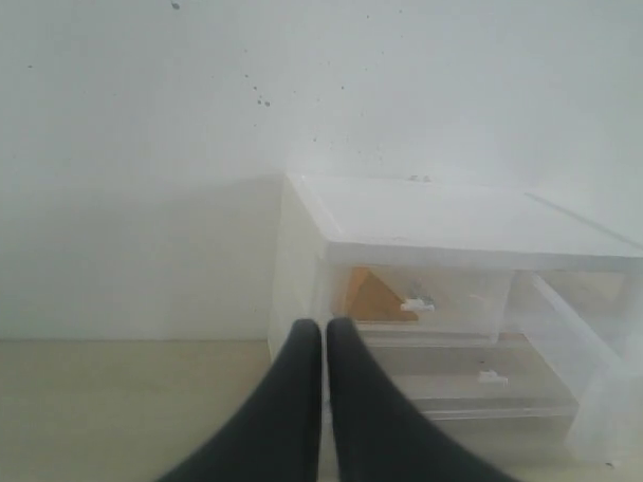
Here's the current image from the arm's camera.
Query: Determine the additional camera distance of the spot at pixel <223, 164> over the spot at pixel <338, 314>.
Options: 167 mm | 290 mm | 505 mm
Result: 167 mm
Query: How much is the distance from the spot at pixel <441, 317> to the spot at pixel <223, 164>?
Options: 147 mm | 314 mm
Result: 314 mm
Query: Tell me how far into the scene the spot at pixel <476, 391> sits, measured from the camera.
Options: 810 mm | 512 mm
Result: 512 mm
